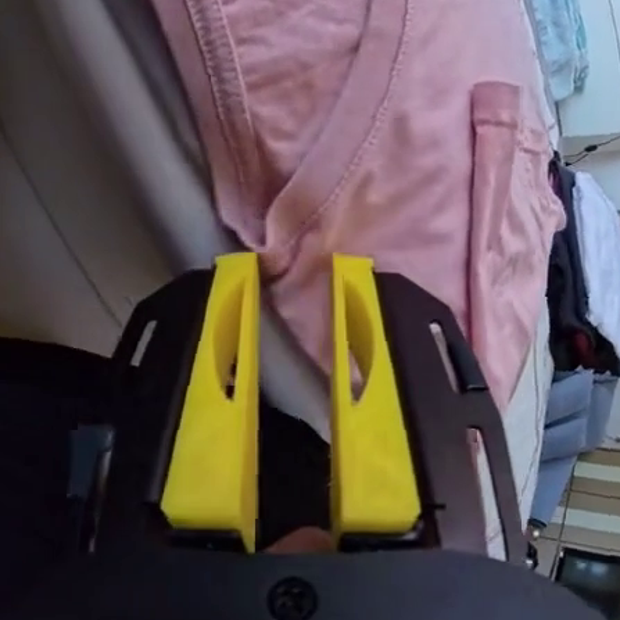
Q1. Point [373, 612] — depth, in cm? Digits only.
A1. 4.3

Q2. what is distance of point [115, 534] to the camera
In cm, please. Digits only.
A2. 5.4

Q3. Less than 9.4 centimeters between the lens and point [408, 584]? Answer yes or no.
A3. yes

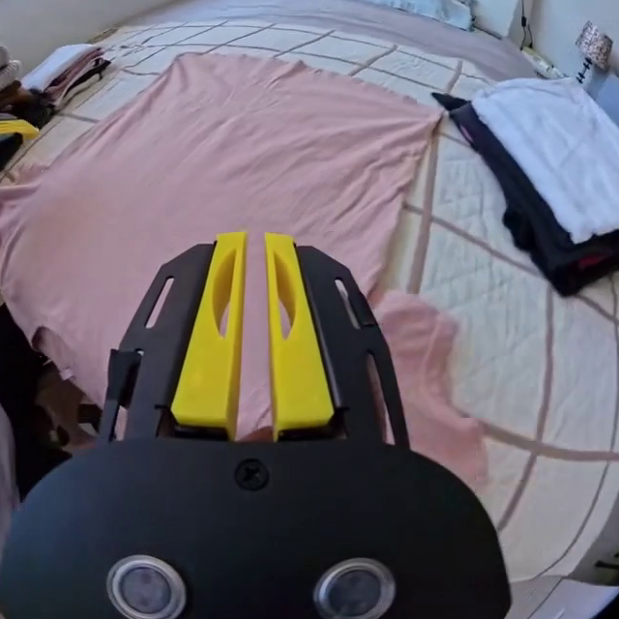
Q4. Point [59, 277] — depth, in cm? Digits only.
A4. 25.6

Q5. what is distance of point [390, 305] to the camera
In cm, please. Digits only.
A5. 25.5

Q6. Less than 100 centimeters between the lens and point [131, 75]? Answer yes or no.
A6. yes

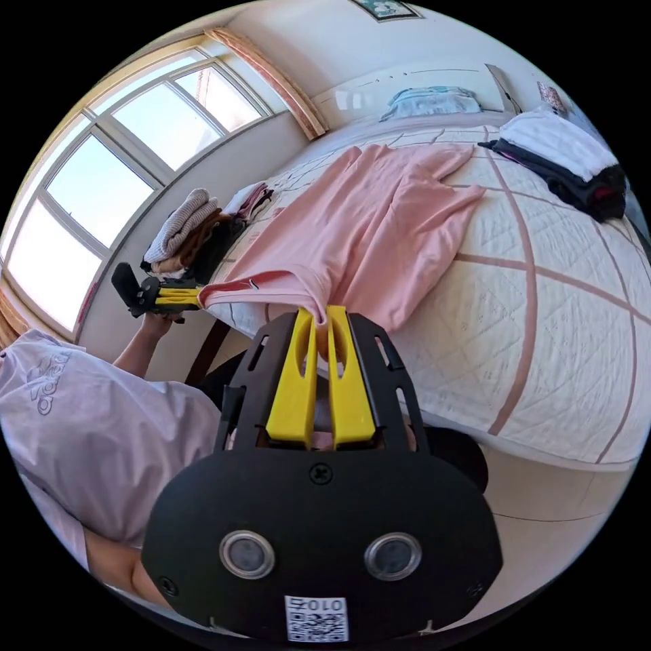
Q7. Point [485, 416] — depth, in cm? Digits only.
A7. 14.7

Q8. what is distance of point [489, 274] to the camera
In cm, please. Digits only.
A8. 17.1

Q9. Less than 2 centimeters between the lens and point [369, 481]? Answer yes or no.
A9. no

